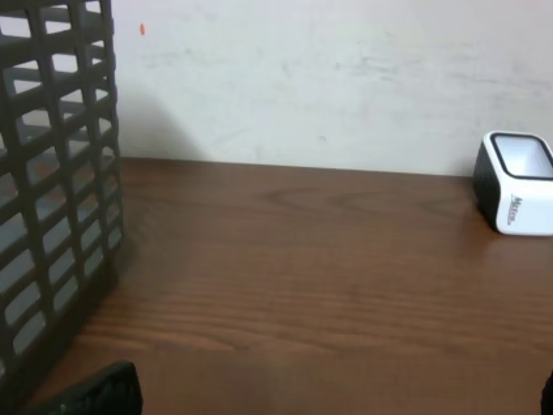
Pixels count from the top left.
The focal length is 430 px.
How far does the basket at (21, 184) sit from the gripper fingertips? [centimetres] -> 20.8 cm
